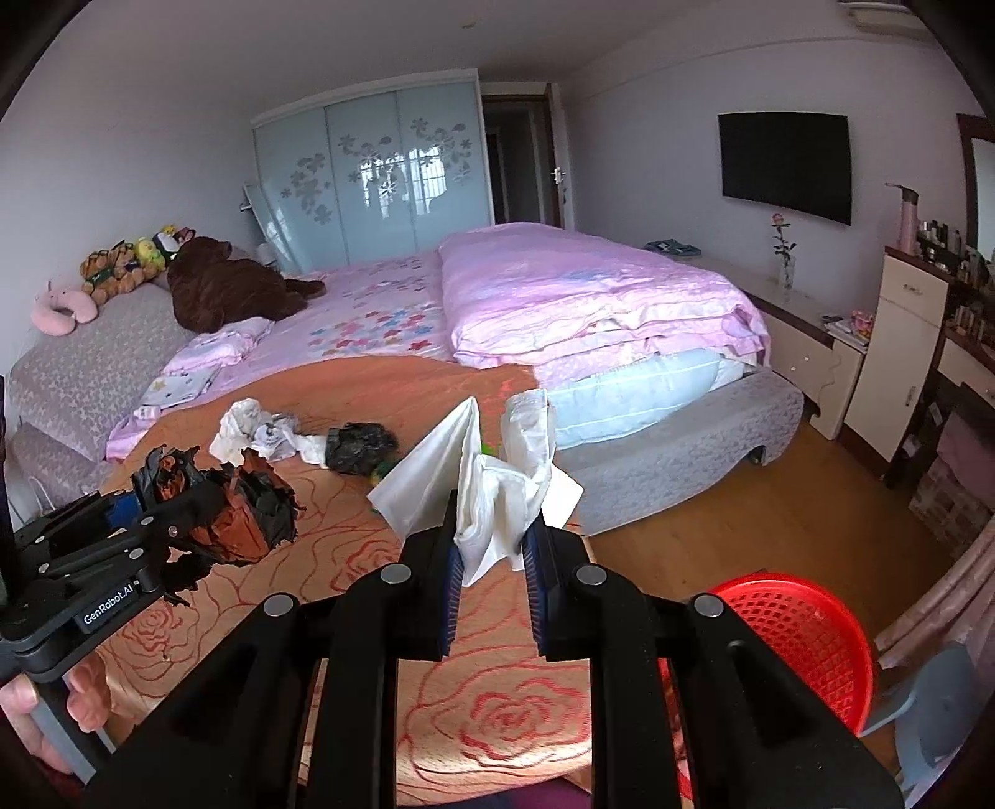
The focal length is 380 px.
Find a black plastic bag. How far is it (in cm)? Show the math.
Position in the image: (354, 450)
Endpoints: (358, 475), (364, 422)
Apparent size = sqrt((364 - 358)**2 + (475 - 422)**2) = 53 px
Real size ~ 4.7 cm
Distance from the camera = focal length * real size / apparent size = 380 * 4.7 / 53 = 33.7 cm
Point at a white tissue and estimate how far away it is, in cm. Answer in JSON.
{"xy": [499, 495], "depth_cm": 9.6}
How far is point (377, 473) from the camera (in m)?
0.295
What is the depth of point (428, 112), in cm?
276.3
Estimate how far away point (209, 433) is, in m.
0.419
